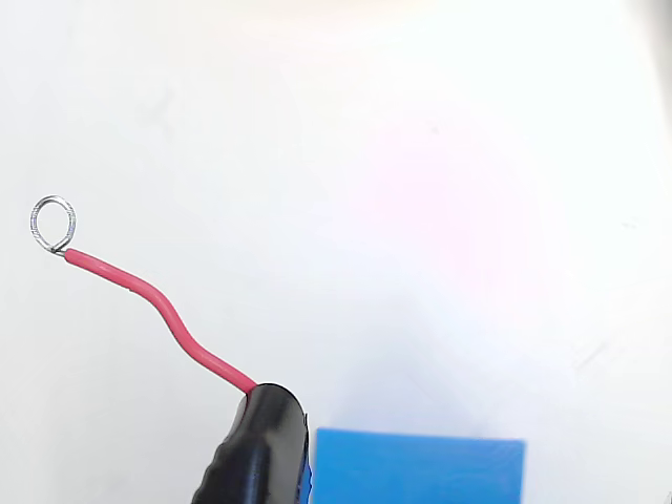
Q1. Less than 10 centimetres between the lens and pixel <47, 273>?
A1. no

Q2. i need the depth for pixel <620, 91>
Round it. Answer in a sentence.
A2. It's roughly 25 centimetres from the lens.

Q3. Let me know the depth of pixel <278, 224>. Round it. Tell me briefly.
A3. Approximately 23 centimetres.

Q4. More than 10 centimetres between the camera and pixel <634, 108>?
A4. yes

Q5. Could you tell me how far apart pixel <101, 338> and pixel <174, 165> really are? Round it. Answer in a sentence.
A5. My estimate is 6 centimetres.

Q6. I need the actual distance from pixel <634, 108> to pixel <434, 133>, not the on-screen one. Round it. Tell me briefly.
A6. About 8 centimetres, straight-line.

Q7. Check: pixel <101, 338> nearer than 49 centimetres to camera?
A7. yes

